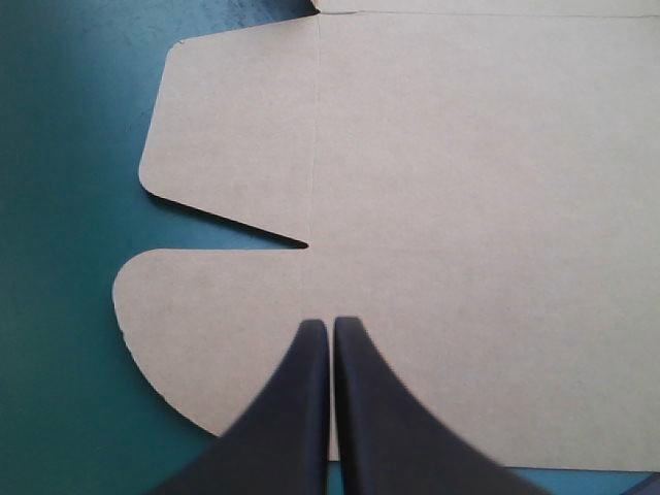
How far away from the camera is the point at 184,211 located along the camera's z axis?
27.4cm

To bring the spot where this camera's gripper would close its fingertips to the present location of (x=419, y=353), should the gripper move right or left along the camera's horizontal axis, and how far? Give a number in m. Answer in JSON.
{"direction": "right", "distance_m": 0.043}

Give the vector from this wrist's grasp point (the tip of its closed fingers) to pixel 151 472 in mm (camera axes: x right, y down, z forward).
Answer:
(-75, 74, 97)

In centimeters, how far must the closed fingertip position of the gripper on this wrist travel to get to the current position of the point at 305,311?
13.2

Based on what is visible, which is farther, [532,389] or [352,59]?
[352,59]

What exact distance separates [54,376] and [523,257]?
0.776 feet

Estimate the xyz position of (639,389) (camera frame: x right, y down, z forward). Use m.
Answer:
(0.145, 0.077, 0.238)

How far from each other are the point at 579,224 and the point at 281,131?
17.7cm

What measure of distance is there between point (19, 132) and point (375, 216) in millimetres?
211

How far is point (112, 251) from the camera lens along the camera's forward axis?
26.4cm

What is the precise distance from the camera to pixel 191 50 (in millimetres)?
331

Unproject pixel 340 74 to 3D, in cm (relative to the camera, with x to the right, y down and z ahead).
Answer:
(0.9, -9.6, 33.0)

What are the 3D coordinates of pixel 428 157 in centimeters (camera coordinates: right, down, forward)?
(6.0, -3.8, 30.0)

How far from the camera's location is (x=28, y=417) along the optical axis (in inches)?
8.93

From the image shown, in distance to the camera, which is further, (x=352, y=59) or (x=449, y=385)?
(x=352, y=59)

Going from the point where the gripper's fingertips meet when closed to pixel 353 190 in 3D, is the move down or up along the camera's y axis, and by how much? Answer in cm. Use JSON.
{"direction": "up", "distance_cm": 5.0}

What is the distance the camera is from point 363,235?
276 millimetres

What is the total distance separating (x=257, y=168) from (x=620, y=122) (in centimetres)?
22.0

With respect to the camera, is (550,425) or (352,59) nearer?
(550,425)

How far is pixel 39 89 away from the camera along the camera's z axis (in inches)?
12.38

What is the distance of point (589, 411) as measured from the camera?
23.0 centimetres

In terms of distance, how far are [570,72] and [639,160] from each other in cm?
7.2

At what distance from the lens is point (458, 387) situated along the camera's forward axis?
0.240m

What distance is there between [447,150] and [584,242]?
90mm

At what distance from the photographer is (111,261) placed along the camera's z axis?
0.266m
